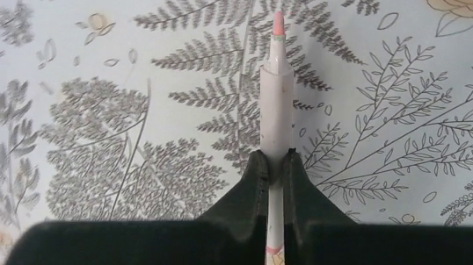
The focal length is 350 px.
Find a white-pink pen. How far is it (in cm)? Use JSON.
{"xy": [276, 72], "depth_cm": 12.3}
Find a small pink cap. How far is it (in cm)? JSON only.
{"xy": [278, 19], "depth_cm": 13.1}
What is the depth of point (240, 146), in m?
0.17
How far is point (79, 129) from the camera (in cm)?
18.3
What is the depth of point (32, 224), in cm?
21.6
